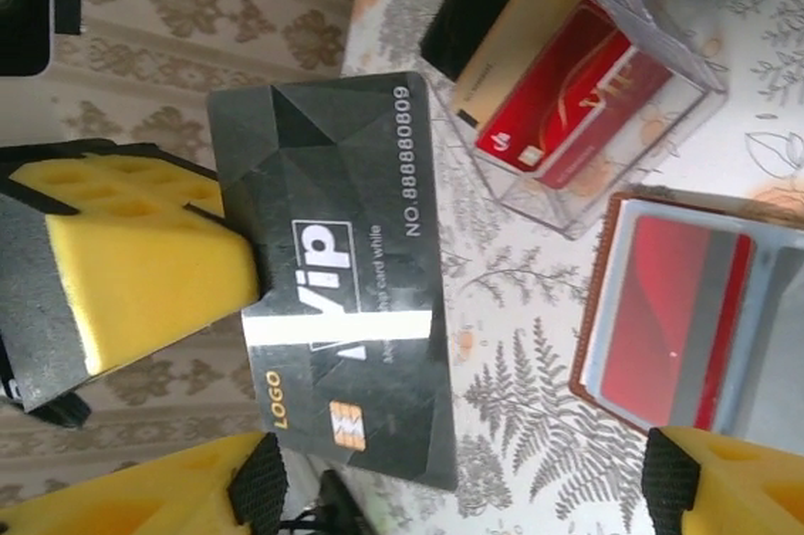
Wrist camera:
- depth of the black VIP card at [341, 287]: 0.115 meters.
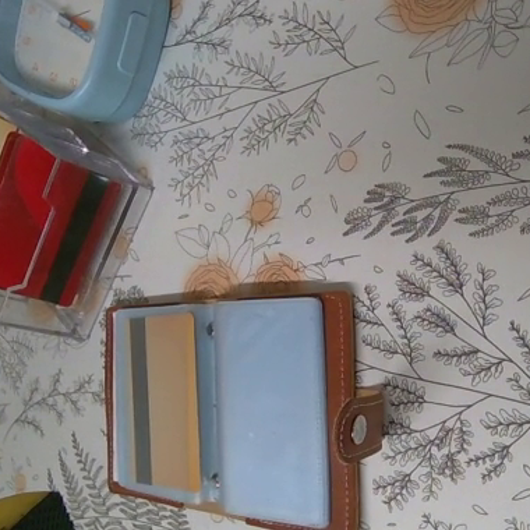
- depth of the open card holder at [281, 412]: 0.233 meters.
